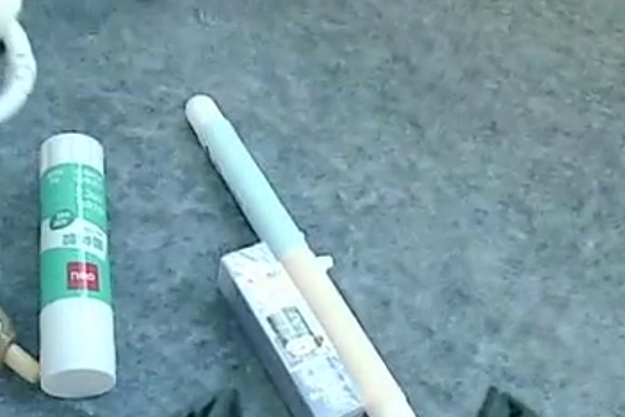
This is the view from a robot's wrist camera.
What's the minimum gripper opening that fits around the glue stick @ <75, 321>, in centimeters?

1.9 cm.

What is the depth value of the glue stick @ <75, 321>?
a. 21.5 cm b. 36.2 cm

a. 21.5 cm

